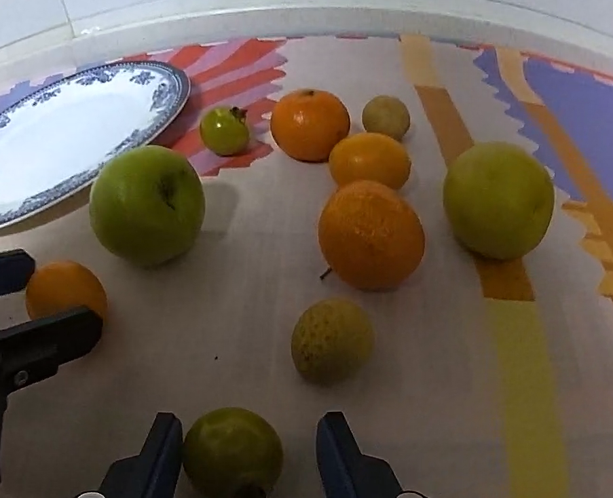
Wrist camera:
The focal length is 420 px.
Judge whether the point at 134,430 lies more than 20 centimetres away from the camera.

No.

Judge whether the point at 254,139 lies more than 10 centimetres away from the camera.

Yes.

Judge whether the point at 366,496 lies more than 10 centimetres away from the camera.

No.

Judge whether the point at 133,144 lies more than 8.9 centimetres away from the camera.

Yes.

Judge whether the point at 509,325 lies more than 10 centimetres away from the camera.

Yes.

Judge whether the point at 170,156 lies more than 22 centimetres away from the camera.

No.

